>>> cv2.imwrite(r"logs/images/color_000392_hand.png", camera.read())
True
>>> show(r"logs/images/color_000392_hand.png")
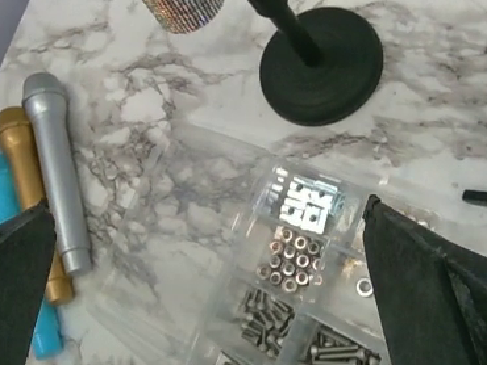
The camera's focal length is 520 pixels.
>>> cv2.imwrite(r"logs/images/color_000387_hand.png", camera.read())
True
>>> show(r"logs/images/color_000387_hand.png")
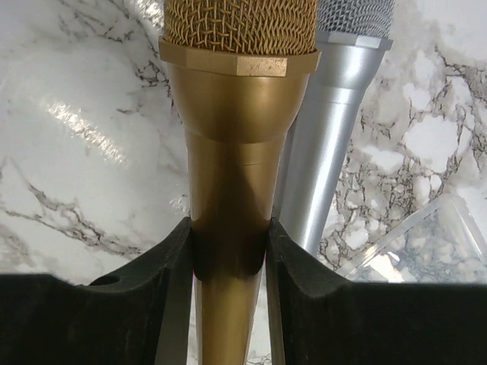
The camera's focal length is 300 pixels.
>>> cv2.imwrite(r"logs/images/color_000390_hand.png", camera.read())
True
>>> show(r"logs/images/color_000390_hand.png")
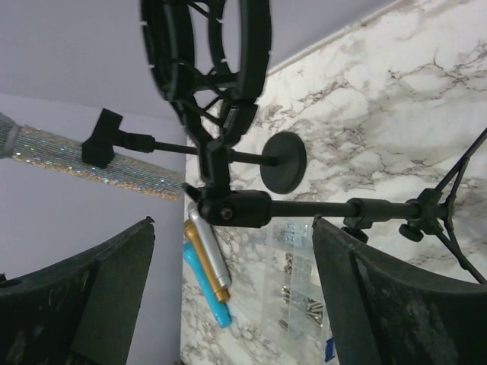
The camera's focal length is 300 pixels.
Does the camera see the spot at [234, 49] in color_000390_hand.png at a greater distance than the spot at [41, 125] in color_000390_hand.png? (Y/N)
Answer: N
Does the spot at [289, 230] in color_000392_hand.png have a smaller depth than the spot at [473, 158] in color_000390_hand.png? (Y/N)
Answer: N
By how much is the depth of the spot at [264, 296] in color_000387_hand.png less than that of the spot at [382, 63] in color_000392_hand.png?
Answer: 0.164 m
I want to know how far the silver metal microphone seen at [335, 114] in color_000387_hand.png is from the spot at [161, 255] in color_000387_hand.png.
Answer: About 0.122 m
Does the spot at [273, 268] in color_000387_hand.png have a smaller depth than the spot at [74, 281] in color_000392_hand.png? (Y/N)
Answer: Y
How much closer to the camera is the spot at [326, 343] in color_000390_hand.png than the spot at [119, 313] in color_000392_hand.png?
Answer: 0.105 m
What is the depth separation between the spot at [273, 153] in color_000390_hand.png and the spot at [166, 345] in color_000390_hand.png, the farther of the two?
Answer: About 0.356 m
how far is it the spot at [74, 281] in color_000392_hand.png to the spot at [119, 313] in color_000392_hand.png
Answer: About 0.066 m
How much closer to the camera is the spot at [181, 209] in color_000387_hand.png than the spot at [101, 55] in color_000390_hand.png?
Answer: 0.333 m
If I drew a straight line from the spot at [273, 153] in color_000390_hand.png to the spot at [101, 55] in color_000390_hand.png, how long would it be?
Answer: About 0.364 m
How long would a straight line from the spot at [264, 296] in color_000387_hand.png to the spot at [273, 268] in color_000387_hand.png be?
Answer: About 0.178 m
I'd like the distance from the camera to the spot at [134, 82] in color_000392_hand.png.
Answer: About 0.551 m
